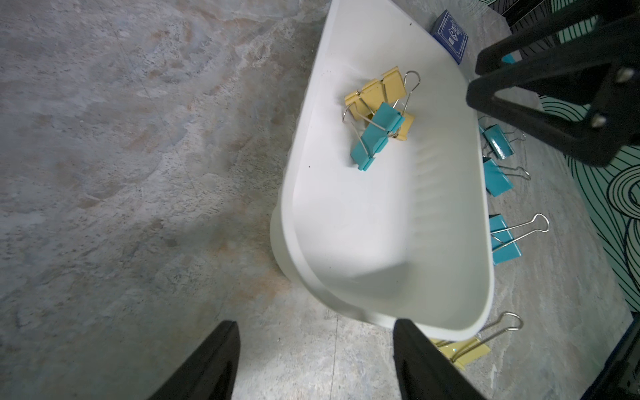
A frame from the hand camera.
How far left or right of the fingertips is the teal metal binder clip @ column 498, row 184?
Right: 25.8 cm
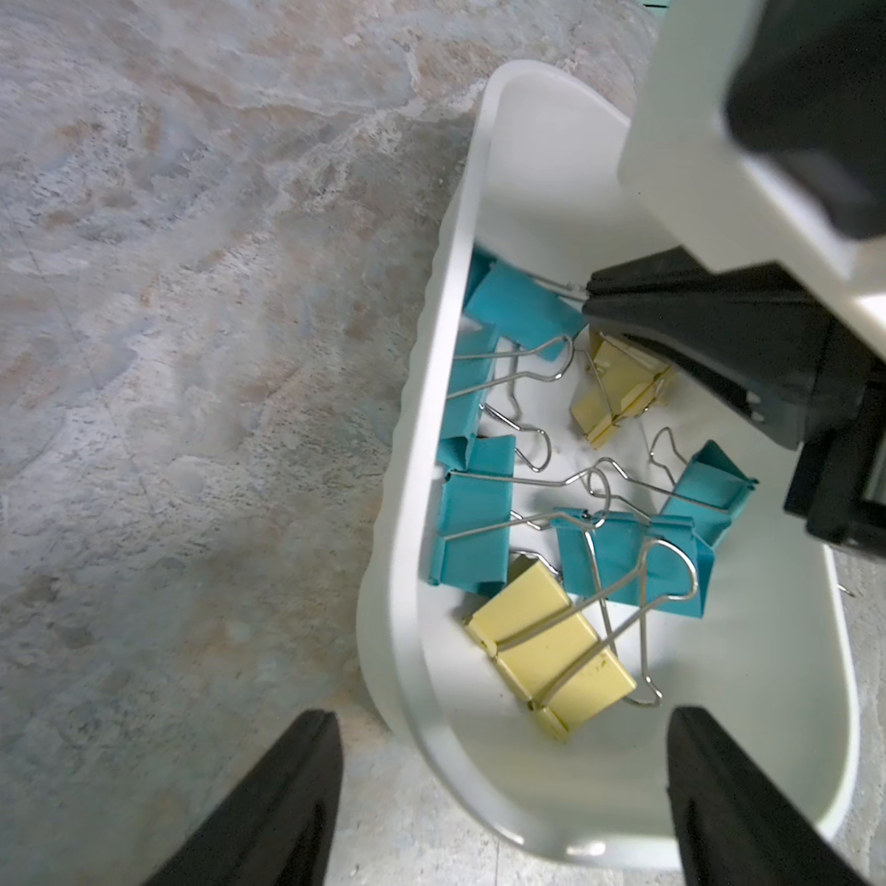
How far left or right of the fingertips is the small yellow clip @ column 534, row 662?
Right: 1.0 cm
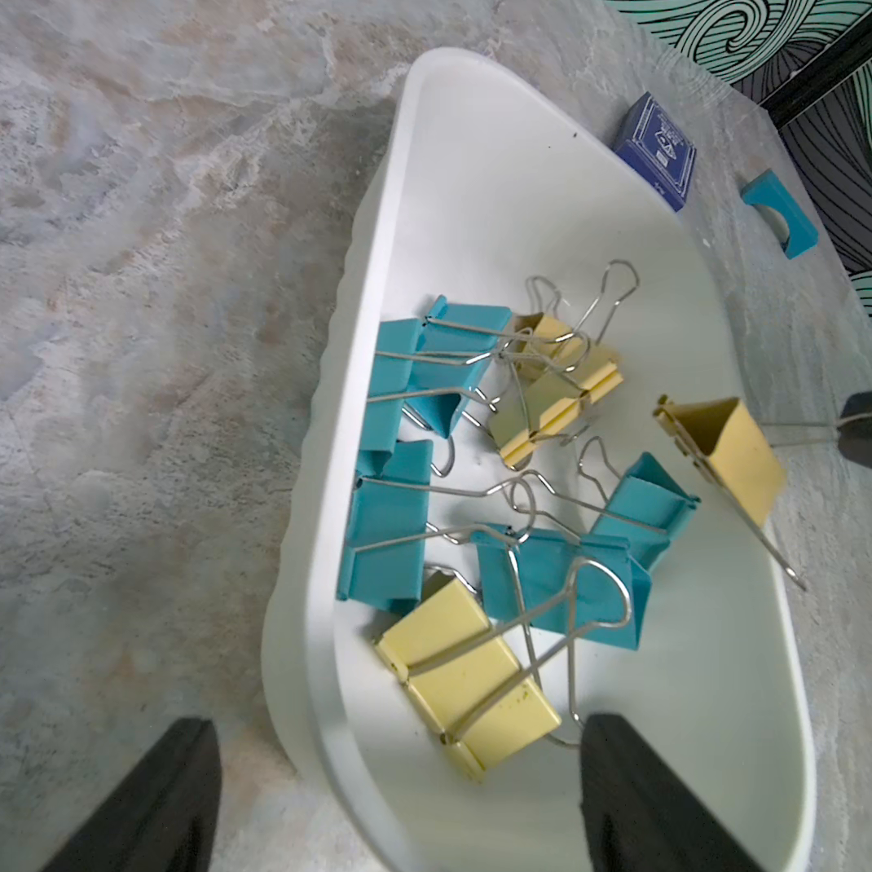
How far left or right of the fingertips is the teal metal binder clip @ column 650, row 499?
Right: 9.0 cm
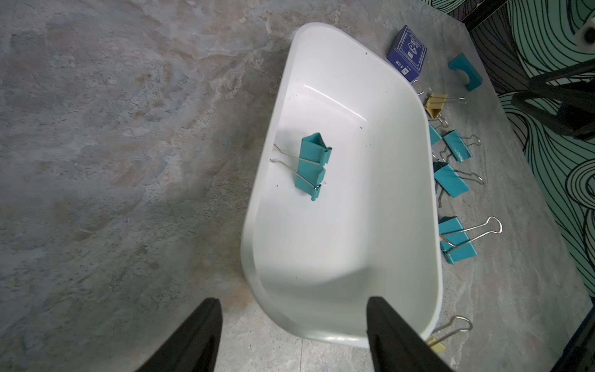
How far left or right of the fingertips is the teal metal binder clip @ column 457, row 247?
Right: 21.3 cm
